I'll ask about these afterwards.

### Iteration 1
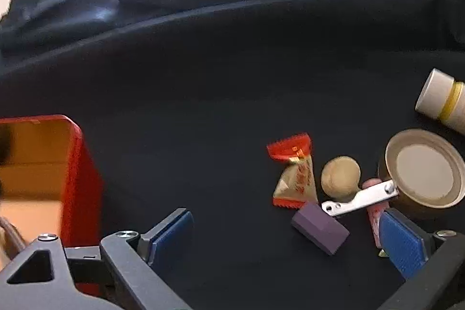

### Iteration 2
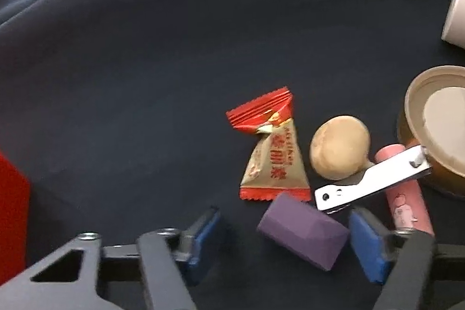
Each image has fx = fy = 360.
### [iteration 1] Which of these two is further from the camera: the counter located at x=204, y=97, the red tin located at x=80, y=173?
The counter

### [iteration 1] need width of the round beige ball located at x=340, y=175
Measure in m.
Approx. 0.029 metres

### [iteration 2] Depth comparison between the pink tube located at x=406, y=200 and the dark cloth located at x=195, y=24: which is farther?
The dark cloth

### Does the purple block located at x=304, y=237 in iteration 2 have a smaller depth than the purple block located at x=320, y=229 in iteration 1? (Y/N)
Y

